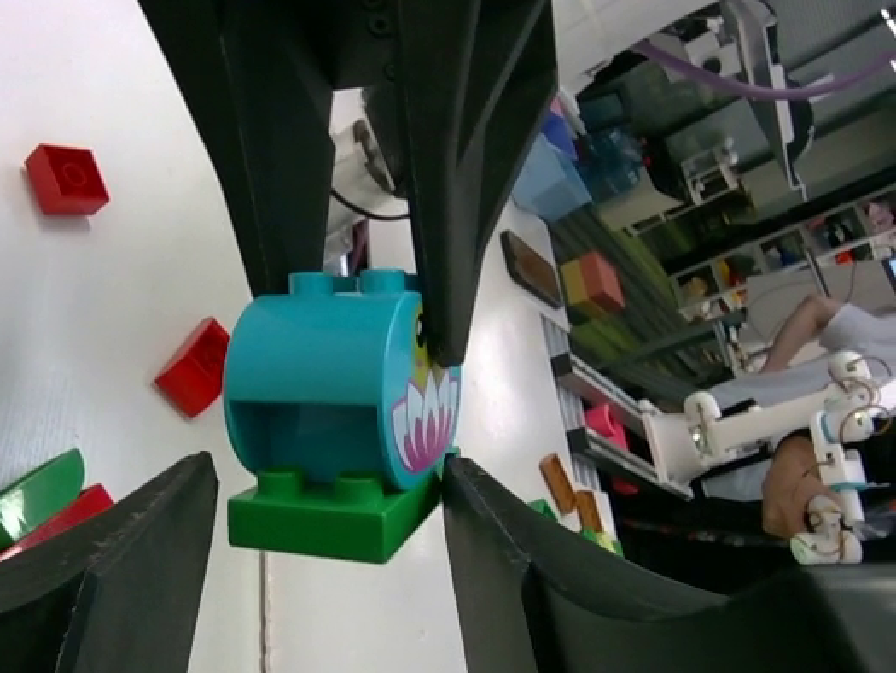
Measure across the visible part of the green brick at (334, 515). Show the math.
Physical span ≈ 3.8 cm
Opposite edges: (229, 512), (421, 519)
Apparent span = √((421 - 229)² + (519 - 512)²) = 192 px
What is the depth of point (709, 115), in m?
4.576
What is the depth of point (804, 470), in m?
0.883
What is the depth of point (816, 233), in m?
4.699
